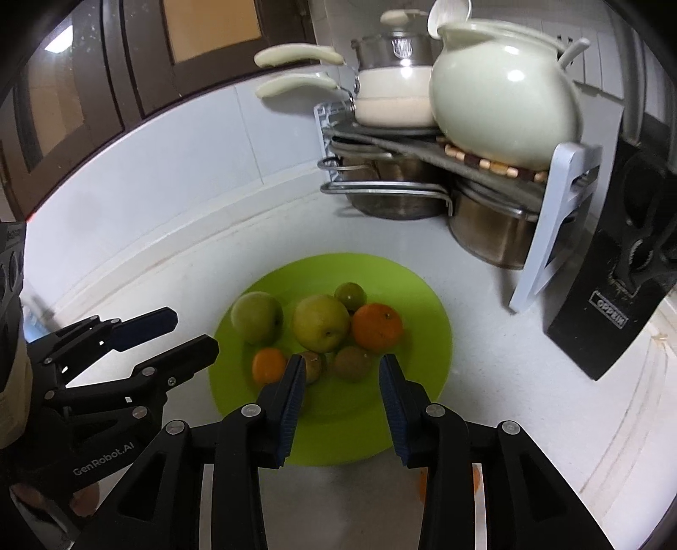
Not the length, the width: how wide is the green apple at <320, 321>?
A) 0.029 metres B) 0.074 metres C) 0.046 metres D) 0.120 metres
C
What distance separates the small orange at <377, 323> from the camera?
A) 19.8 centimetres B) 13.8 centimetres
A
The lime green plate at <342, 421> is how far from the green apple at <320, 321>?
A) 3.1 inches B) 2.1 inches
A
